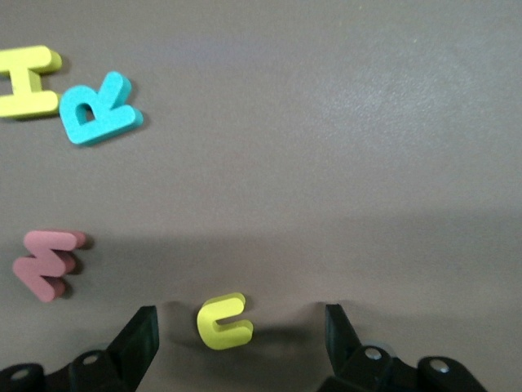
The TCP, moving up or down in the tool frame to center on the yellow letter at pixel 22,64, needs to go 5 inches up.
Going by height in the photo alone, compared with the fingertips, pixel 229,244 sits higher.
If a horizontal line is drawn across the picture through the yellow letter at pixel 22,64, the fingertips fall below it.
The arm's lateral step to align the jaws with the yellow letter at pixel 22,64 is 4 inches to the left.
